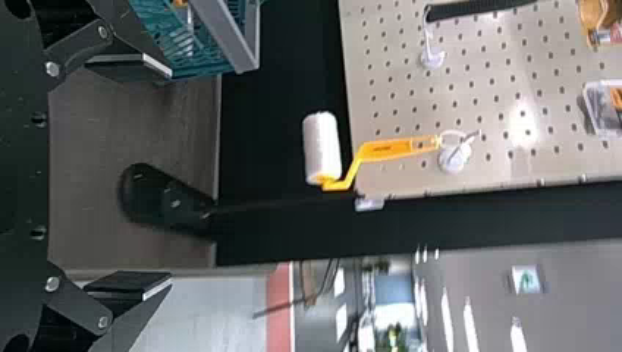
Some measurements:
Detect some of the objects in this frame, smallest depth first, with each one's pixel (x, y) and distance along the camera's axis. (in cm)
- yellow paint roller: [323, 165]; 36.9 cm
- white suction hook: [454, 157]; 43.6 cm
- teal plastic basket: [191, 50]; 44.0 cm
- beige pegboard: [517, 77]; 46.1 cm
- white suction hook: [430, 57]; 48.7 cm

